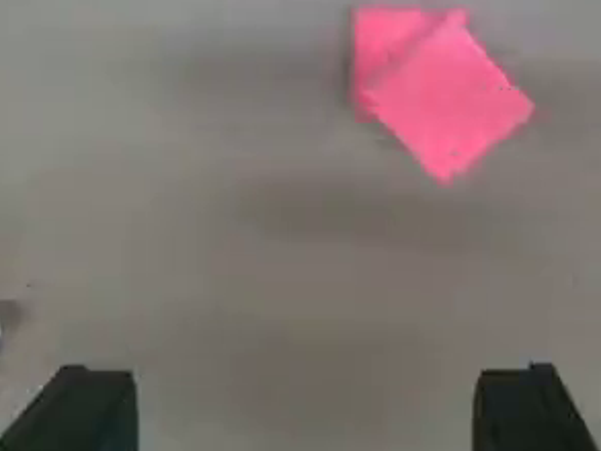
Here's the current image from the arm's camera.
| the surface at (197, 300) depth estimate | 21.8 inches |
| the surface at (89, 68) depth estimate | 19.8 inches |
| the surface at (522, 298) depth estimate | 21.3 inches |
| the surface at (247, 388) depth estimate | 22.6 inches |
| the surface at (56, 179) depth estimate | 20.8 inches |
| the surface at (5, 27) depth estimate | 19.6 inches |
